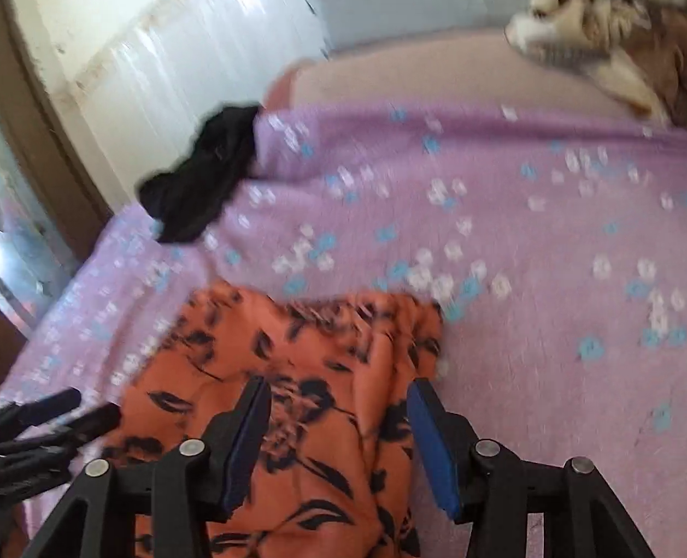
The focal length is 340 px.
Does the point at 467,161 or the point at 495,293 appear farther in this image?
the point at 467,161

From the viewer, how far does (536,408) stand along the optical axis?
0.610 feet

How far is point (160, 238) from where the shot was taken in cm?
55.3

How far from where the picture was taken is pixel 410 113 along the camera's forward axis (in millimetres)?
459

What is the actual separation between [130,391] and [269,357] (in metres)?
0.119

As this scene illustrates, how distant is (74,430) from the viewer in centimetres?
13.5

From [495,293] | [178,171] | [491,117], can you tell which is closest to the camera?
[495,293]

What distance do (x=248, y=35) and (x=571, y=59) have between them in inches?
28.88

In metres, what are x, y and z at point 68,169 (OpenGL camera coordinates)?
(-1.009, 0.421, -0.874)

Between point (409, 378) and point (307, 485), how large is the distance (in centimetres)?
8.5

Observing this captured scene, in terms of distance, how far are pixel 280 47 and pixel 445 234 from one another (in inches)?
26.94

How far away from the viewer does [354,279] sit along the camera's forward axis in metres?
0.340

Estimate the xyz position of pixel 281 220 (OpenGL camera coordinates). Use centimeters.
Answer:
(-9.0, 8.5, -47.7)

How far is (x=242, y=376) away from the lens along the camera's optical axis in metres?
0.222

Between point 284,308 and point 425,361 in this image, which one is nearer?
point 425,361

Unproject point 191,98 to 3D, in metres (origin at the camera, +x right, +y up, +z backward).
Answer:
(-0.447, 0.545, -0.815)

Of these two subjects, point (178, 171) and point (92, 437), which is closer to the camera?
point (92, 437)

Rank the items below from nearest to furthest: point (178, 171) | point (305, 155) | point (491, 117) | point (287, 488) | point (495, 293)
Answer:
point (287, 488) < point (495, 293) < point (491, 117) < point (305, 155) < point (178, 171)

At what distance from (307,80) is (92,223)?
1005 mm

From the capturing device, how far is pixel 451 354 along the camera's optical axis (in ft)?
0.794

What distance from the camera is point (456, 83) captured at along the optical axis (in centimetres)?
43.6

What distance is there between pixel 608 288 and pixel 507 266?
0.338 ft

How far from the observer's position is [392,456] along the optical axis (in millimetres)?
145
